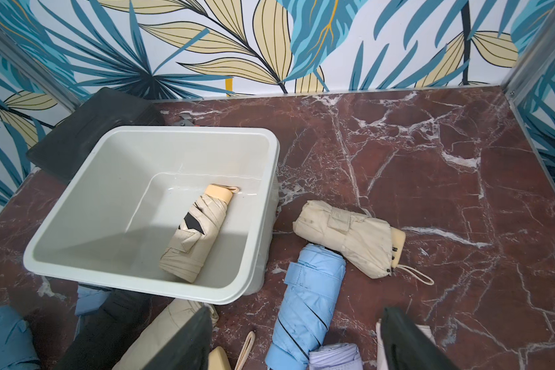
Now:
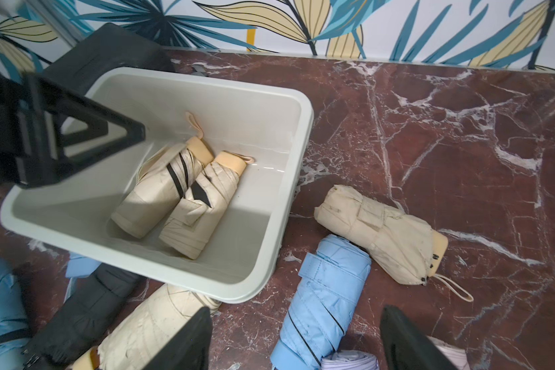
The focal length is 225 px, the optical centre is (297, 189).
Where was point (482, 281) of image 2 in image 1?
[442, 267]
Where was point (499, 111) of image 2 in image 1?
[442, 122]
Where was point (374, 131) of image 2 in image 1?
[341, 151]
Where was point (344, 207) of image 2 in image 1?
[316, 218]
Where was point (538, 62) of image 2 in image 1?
[470, 79]
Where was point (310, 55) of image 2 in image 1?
[281, 94]
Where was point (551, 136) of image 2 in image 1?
[485, 138]
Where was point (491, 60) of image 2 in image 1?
[432, 81]
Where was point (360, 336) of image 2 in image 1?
[344, 330]
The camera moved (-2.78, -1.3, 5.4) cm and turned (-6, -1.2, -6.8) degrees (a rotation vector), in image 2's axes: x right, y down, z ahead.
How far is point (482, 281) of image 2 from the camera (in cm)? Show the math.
Same point in image 1: (442, 267)
Lens distortion: small, but non-square pixels can throw off triangulation
Depth by eye ≈ 29.7 cm
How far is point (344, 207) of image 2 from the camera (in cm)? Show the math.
Same point in image 1: (316, 218)
Lens distortion: small
With the camera's turn undone = (316, 218) rotated by (6, 1.2, 6.8) degrees = (318, 197)
Shift in x = 318 - 344 = -26 px
Pixels from centre = 318 - 297 = 21 px
Depth = (focal length · move right - pixels from centre · move ahead) / shift = (225 · (-2.78) - 21 · 5.4) / (-26) = (-625.5 - 113.4) / (-26) = -738.9 / (-26) = 28.4 cm
